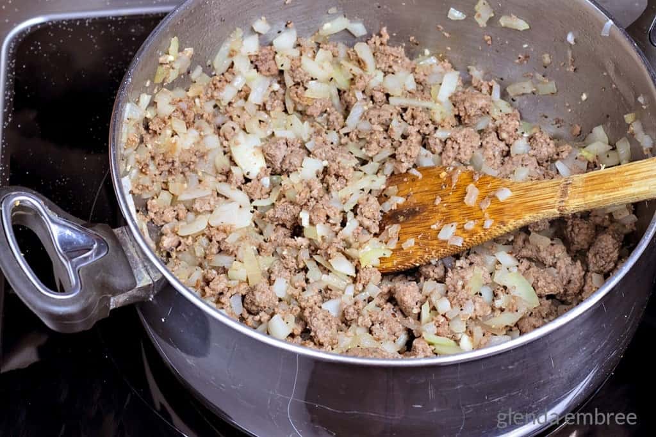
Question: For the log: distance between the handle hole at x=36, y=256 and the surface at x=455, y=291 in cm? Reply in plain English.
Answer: About 19.2 cm.

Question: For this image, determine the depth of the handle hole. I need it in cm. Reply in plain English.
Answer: Estimated at 49.0 cm.

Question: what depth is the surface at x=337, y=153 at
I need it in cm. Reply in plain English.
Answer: 50.2 cm, roughly.

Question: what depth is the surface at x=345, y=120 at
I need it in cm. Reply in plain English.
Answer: 52.7 cm from the camera.

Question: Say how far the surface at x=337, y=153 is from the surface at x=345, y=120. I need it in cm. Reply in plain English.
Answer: approx 3.2 cm

